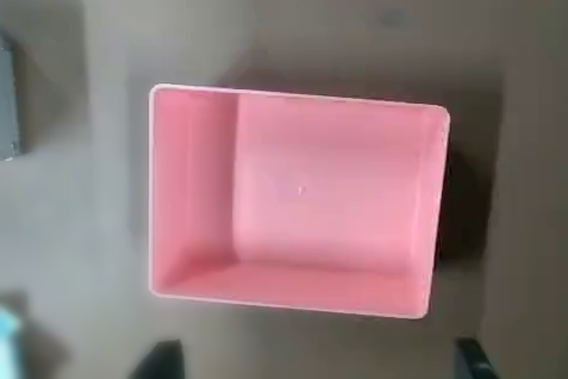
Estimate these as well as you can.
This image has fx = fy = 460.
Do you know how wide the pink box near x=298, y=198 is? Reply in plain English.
The width of the pink box near x=298, y=198 is 0.322 metres.
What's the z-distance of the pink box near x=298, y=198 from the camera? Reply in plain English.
In camera coordinates, the pink box near x=298, y=198 has a depth of 0.604 metres.
